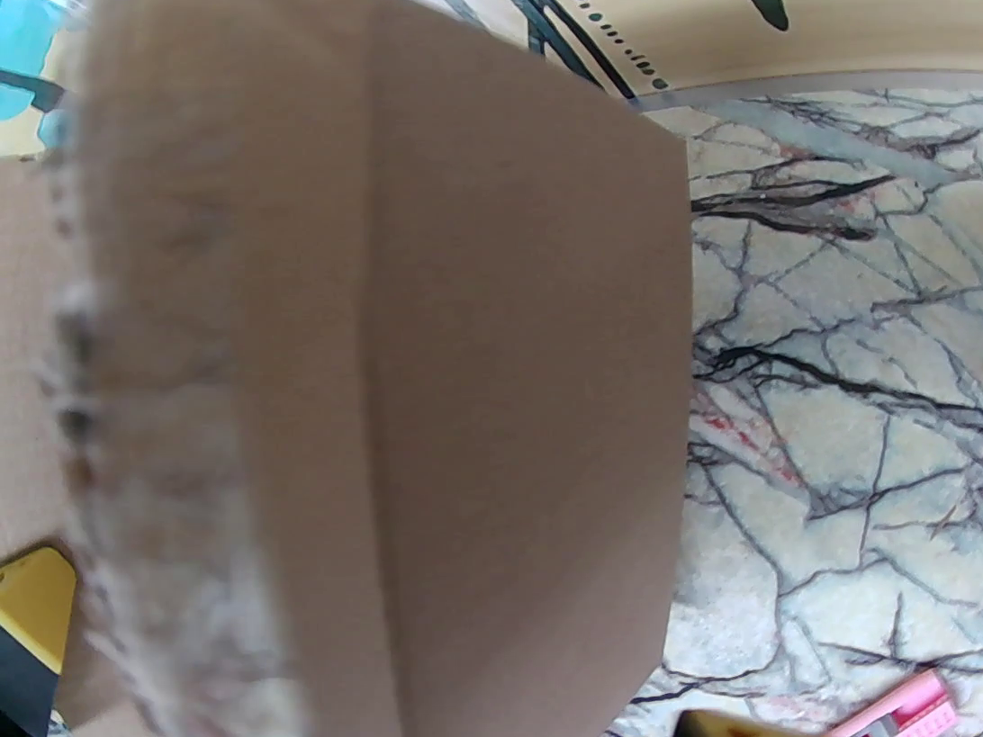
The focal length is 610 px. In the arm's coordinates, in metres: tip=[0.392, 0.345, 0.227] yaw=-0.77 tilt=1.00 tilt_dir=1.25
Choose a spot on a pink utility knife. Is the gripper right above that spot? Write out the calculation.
Pink utility knife: at (918, 710)
Spot straight below the gripper: (782, 626)
Error right in the picture ≈ 0.071 m
Error up in the picture ≈ -0.053 m
Picture right, in the arm's axes = (cos(yaw), sin(yaw)) = (cos(-0.77), sin(-0.77)) = (0.718, -0.696)
Picture up, in the arm's axes = (-sin(yaw), cos(yaw)) = (0.696, 0.718)
Move = error right × picture right + error up × picture up = 0.071 × (0.718, -0.696) + (-0.053) × (0.696, 0.718) = (0.014, -0.087) m
Goal = tip + move = (0.392, 0.345) + (0.014, -0.087) = (0.406, 0.258) m
Length of the move = √(0.014² + (-0.087)²) = 0.088 m
Lined up (within 0.02 m)? 0.088 ≥ 0.02, so no
